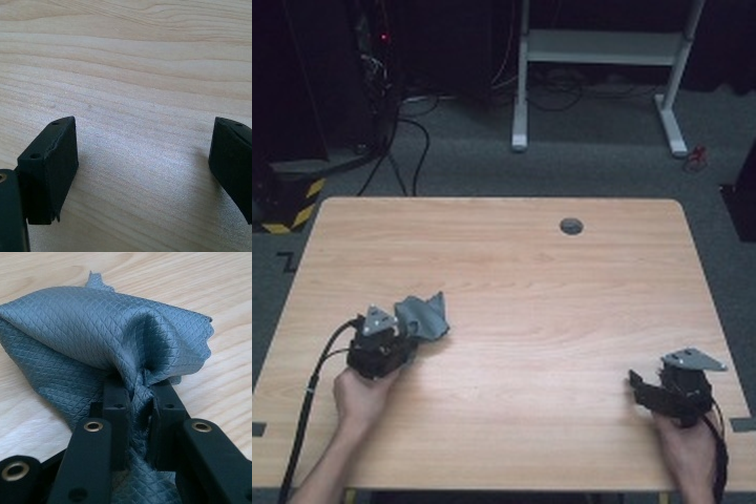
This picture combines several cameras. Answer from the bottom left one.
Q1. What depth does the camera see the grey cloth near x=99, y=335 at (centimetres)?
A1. 8.2 cm

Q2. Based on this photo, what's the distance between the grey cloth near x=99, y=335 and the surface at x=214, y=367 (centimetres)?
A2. 9.4 cm

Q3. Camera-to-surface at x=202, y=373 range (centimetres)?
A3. 14.5 cm

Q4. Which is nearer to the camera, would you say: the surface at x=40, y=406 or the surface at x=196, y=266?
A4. The surface at x=40, y=406

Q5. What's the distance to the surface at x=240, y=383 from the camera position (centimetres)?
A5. 14.5 cm

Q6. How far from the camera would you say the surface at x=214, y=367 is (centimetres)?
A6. 14.9 cm

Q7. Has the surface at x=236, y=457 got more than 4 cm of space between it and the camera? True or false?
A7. True

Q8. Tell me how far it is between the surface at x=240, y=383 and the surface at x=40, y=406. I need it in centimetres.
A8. 11.9 cm

